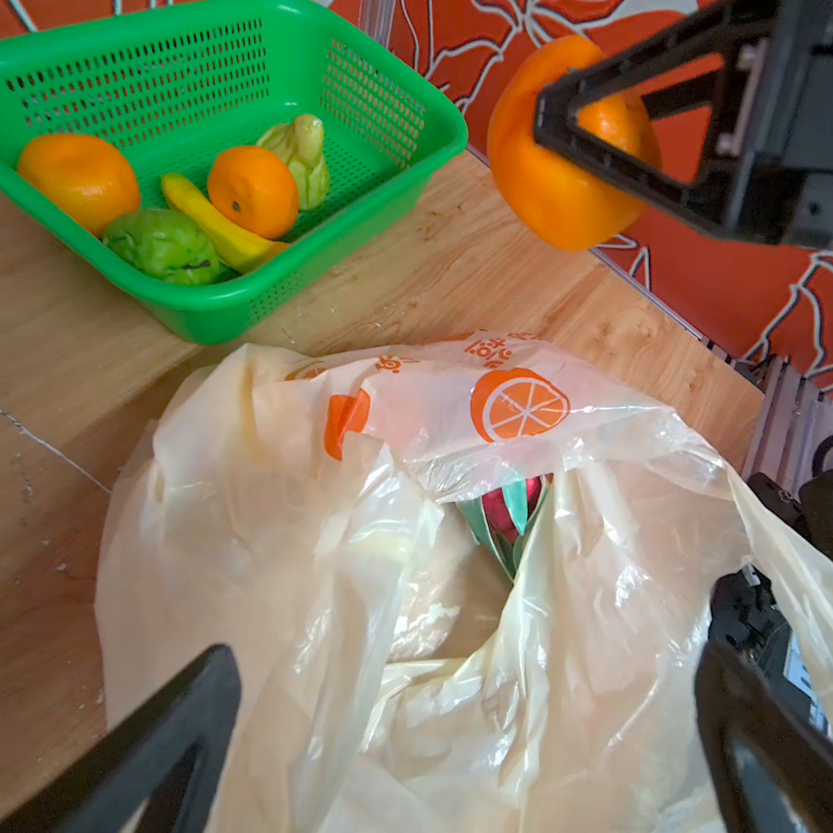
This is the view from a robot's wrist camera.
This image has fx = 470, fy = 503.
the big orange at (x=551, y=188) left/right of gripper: right
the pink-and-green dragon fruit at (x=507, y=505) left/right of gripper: right
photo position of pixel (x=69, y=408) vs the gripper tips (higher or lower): higher
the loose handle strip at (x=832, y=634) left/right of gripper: right
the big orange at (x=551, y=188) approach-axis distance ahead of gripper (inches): 5
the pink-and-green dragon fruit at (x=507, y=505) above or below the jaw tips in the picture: above
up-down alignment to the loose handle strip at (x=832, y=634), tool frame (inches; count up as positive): -3
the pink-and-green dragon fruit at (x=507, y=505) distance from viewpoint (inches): 13
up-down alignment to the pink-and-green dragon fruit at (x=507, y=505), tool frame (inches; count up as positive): -5
